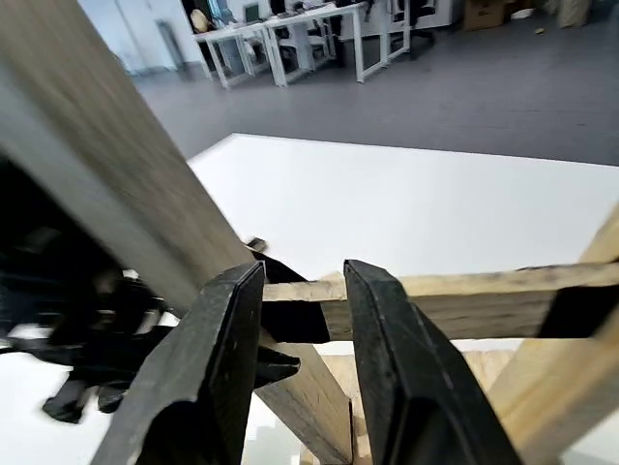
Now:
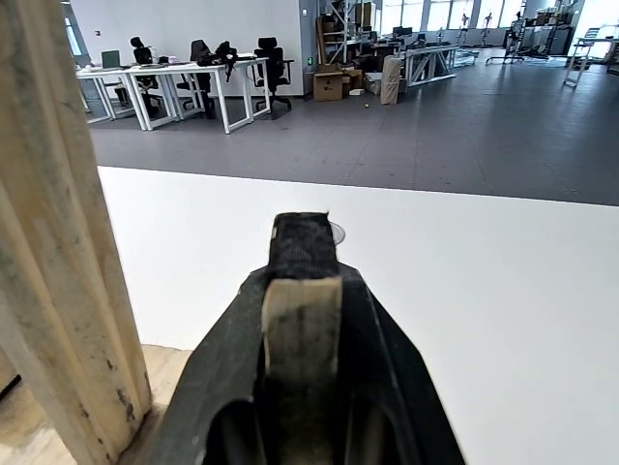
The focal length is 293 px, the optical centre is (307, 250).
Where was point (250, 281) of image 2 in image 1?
on the gripper
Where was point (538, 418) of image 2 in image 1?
out of view
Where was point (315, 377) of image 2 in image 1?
moved
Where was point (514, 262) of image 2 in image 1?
out of view
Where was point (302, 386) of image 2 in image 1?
moved
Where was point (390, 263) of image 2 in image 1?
out of view
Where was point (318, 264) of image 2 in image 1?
on the gripper
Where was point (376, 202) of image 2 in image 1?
out of view
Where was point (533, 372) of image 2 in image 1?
out of view
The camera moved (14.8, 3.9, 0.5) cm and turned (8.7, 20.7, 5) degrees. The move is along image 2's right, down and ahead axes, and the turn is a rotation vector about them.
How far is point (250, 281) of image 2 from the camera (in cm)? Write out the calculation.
Match in image 1: it moves with the camera, so can't triangulate
Depth by eye ≈ 8.3 cm
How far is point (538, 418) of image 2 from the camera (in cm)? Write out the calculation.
Match in image 1: out of view, so can't triangulate
Depth by eye ≈ 16.5 cm
